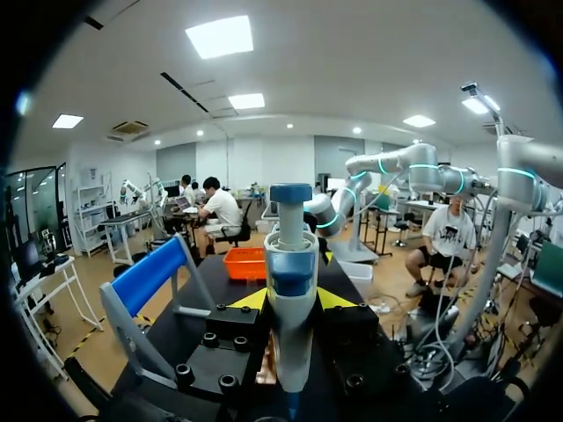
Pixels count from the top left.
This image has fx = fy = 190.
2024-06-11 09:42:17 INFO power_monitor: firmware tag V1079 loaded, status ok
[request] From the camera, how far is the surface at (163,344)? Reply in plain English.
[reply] I'd say 0.34 m.
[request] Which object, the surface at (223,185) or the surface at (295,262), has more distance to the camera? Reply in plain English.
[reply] The surface at (223,185) is the more distant one.
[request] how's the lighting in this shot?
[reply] bright, from ceiling lights
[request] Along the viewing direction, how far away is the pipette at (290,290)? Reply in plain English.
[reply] It's about 0.08 m away.
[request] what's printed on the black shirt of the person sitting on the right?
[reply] the shirt on the person sitting on the right is white, not black.
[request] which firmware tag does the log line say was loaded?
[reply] the log says firmware tag V1079 was loaded.
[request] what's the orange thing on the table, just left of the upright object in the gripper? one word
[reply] basket
